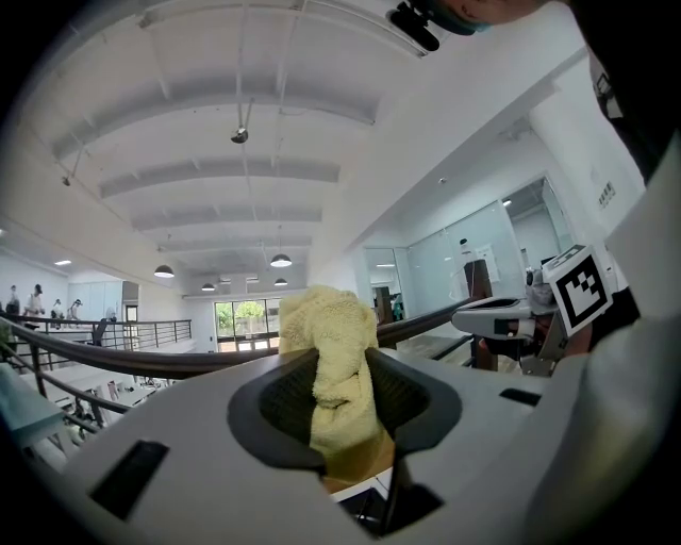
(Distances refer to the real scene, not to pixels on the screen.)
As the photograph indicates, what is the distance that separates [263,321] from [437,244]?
6.70 metres

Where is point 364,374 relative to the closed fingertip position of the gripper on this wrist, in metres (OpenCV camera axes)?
(0.006, 0.010, -0.020)

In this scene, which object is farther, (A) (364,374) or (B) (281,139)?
(B) (281,139)

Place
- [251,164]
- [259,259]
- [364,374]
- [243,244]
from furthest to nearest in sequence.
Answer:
[259,259] > [243,244] > [251,164] > [364,374]

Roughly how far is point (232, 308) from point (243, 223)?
3774 mm

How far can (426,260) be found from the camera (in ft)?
12.35

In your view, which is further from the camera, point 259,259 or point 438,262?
point 259,259

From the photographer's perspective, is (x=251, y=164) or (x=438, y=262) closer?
(x=251, y=164)

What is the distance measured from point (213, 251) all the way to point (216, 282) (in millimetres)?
1625

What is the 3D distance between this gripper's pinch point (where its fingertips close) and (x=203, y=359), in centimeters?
53.3

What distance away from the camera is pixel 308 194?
3.69 metres

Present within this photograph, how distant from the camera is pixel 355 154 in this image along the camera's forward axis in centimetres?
253.0

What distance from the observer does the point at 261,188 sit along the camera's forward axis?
3.16 meters

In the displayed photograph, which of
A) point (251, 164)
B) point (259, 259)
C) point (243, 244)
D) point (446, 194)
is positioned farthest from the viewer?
point (259, 259)

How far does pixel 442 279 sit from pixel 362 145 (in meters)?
3.23

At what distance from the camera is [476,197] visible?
2369mm

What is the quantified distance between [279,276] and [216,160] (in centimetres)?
470.1

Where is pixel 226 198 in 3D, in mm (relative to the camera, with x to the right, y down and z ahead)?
(-2728, -1752, 3137)

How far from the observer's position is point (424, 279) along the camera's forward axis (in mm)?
3849

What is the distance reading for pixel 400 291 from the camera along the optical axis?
13.167ft

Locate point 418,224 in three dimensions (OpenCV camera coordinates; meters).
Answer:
(1.972, -1.233, 3.780)

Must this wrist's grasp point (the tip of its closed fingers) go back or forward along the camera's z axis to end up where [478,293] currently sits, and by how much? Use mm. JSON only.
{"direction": "forward", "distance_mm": 905}

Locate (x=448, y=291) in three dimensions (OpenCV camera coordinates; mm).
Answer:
(2405, 424, 3211)

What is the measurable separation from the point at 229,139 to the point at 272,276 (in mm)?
4995

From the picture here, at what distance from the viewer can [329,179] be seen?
3.23 meters

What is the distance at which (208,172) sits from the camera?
2247 millimetres

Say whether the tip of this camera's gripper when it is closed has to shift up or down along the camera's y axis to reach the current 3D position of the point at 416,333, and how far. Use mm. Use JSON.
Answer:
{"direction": "down", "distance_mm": 221}
